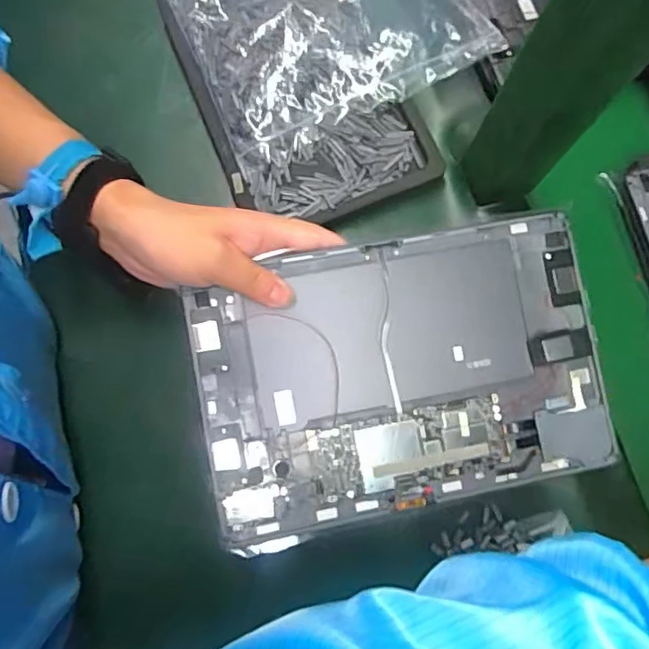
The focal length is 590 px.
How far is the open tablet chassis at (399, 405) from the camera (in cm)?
37.3
